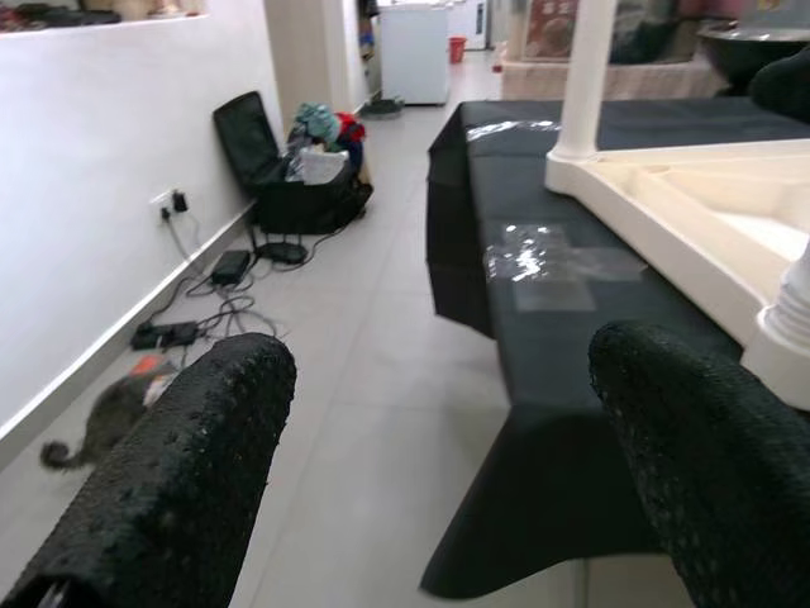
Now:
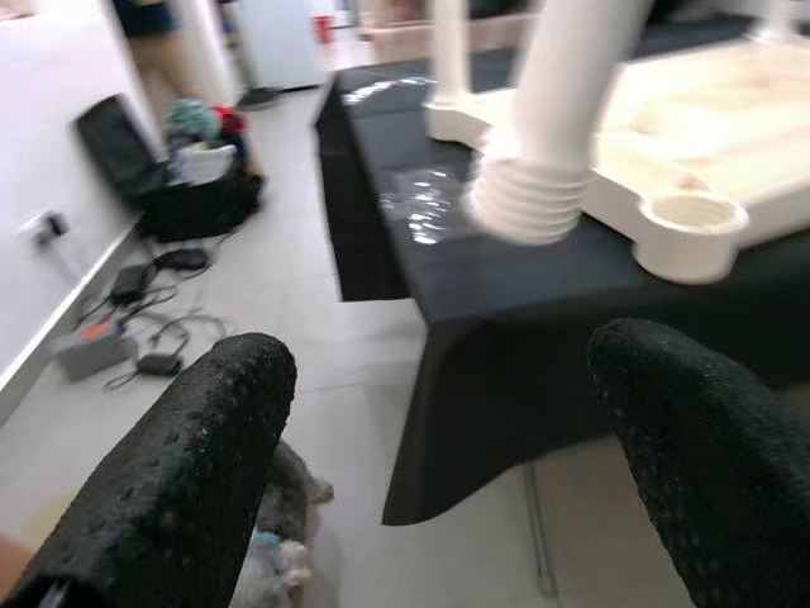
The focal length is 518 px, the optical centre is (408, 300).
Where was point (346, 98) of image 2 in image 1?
[468, 133]
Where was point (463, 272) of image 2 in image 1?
[559, 353]
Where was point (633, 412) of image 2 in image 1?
on the gripper
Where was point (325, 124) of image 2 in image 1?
[440, 152]
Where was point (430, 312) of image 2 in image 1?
[517, 389]
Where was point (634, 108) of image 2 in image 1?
[782, 196]
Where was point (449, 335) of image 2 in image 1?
[533, 417]
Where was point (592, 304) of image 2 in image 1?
hidden
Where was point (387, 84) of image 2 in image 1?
[511, 124]
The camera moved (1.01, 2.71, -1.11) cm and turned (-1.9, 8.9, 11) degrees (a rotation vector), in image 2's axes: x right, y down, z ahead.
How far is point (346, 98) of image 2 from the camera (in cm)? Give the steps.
Match in image 1: (468, 133)
Lens distortion: small
Without the rotation = (468, 133) rotated by (1.9, -8.9, -11) degrees = (353, 113)
Shift in y = 113 - 98 = 15 px
Pixels from centre = 113 - 300 = -187 px
Depth = (focal length * move down - pixels from centre * move ahead) / shift = (518 * 2.71 - (-187) * (-1.11)) / 15 = (1403.78 - 207.57) / 15 = 1196.21 / 15 = 79.7 cm
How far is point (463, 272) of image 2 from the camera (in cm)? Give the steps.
Match in image 1: (559, 353)
Lens distortion: small
Without the rotation = (559, 353) rotated by (1.9, -8.9, -11) degrees = (480, 313)
Shift in y = 313 - 272 = 41 px
Pixels from centre = 313 - 300 = 13 px
Depth = (focal length * move down - pixels from centre * move ahead) / shift = (518 * 2.71 - 13 * (-1.11)) / 41 = (1403.78 - (-14.43)) / 41 = 1418.21 / 41 = 34.6 cm
